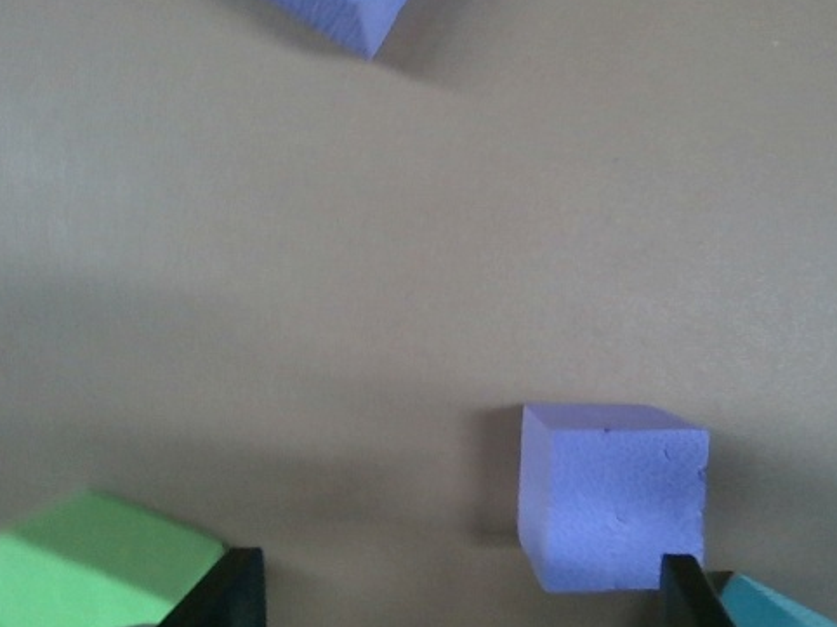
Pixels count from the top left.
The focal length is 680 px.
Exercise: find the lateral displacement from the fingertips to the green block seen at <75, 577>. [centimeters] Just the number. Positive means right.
-12.7
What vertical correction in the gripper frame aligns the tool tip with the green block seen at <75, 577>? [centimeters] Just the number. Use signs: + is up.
-2.0
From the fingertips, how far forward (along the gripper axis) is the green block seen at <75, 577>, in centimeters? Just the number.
4.7
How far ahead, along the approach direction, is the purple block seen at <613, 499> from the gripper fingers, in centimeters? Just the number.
6.7
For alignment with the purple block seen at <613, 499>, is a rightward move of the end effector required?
yes
